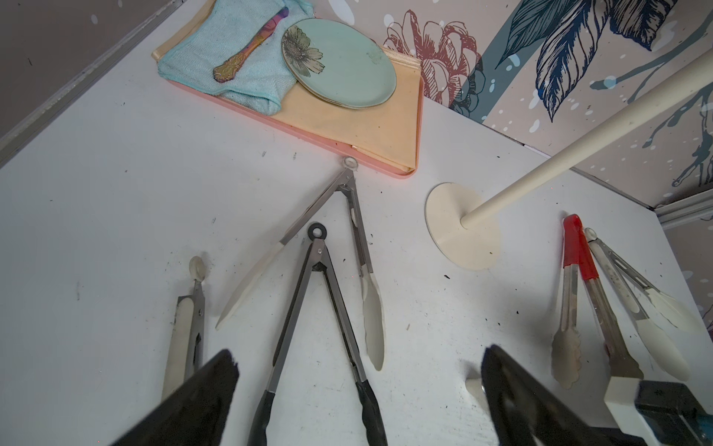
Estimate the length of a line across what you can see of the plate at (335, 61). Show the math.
Actual size: about 19.6 cm
Edges: (285, 31), (390, 96)
Size in the image = sqrt((390 - 285)^2 + (96 - 31)^2) = 123 px
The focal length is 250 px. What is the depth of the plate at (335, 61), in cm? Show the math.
Distance from the camera = focal length * actual size / size in the image = 250 * 19.6 / 123 = 39.8 cm
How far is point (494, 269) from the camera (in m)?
0.38
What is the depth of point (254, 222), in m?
0.29
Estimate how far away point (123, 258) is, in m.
0.23
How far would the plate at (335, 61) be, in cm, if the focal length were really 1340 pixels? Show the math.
Distance from the camera = focal length * actual size / size in the image = 1340 * 19.6 / 123 = 213.5 cm
